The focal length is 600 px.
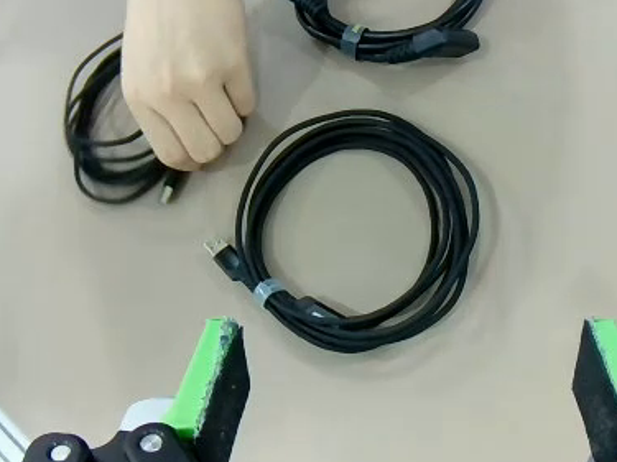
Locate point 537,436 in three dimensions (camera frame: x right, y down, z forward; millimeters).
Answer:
(125, 118, 304)

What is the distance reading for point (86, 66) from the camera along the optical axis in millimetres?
503

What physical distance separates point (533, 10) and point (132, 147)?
1.047 ft

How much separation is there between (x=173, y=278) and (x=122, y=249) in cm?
5.4

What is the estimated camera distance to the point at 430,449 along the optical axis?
322mm

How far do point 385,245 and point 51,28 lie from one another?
1.352 ft

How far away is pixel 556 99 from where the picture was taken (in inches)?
13.83

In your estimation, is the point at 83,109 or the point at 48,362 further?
the point at 83,109

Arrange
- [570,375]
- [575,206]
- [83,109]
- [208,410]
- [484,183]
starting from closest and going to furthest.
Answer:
[208,410]
[570,375]
[575,206]
[484,183]
[83,109]

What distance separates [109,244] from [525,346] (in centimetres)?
30.3

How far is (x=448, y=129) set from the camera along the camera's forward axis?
371 millimetres

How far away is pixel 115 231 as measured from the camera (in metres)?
0.438

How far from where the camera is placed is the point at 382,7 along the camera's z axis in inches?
16.27

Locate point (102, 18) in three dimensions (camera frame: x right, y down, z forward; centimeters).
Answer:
(-19.9, -19.4, 51.4)

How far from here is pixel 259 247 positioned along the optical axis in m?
0.383

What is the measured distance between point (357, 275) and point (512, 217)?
10.1cm

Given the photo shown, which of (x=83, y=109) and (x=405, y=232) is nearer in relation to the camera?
(x=405, y=232)

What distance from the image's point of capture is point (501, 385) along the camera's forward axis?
31.9 cm

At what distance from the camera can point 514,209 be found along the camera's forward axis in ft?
1.125

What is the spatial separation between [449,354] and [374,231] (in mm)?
91

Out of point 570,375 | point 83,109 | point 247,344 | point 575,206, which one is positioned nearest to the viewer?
point 570,375

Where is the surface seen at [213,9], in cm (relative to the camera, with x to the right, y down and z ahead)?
(-6.4, -14.1, 36.2)

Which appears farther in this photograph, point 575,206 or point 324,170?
point 324,170
